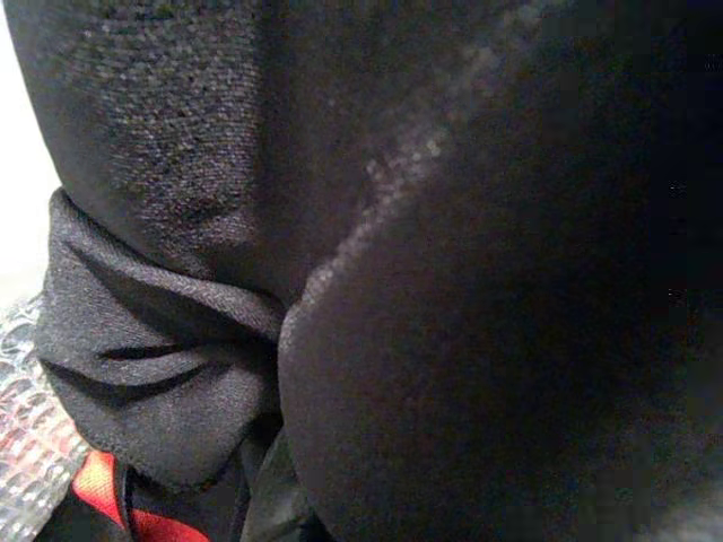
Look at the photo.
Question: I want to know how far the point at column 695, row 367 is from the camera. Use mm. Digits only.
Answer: 64

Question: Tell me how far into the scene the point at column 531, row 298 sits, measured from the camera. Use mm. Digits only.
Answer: 68

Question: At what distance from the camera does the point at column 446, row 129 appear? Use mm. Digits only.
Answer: 63

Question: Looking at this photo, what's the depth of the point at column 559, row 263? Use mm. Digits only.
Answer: 65

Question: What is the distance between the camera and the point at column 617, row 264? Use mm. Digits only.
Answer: 65

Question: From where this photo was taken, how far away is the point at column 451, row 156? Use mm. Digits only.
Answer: 64

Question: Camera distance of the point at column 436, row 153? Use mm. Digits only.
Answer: 64

